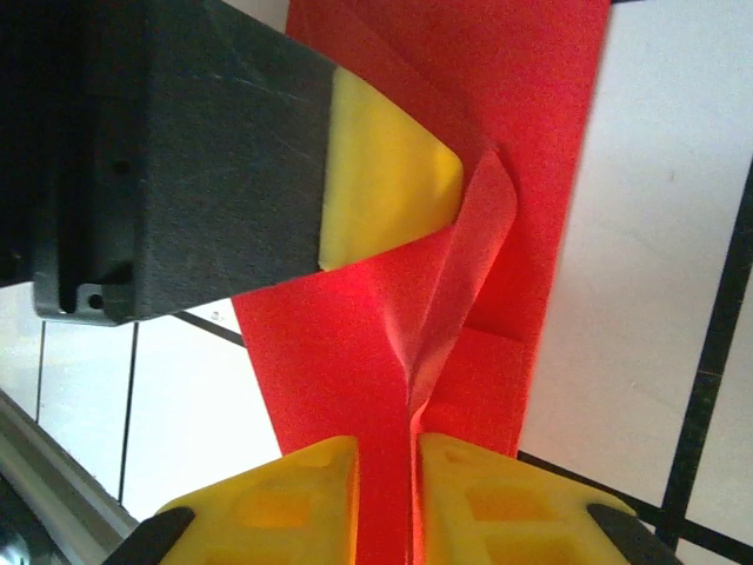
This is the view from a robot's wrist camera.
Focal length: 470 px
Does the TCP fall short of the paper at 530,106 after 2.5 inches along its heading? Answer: No
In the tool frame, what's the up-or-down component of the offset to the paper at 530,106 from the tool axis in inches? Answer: up by 2.5
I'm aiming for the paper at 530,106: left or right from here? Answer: right
